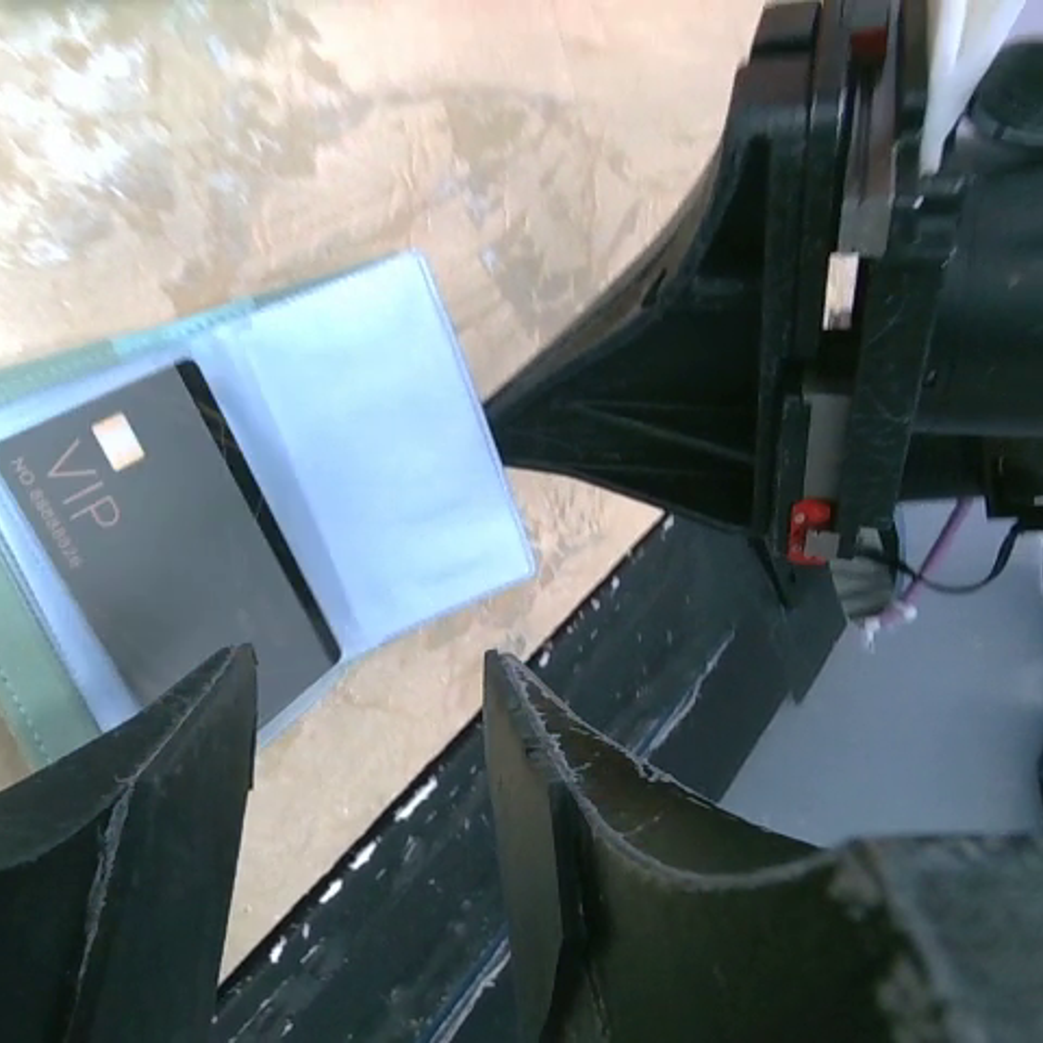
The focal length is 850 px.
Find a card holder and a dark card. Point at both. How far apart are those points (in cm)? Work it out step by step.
Card holder: pixel (359, 416), depth ≈ 22.0 cm
Dark card: pixel (172, 555), depth ≈ 19.5 cm
Difference across the image ≈ 5.4 cm
Depth difference = 22.0 − 19.5 = 2.5 cm
Distance = √(difference across the image² + depth difference²) = √(5.4² + 2.5²) = 6.0 cm
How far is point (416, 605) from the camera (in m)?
0.237
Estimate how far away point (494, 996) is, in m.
0.267
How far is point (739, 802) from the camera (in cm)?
36.0
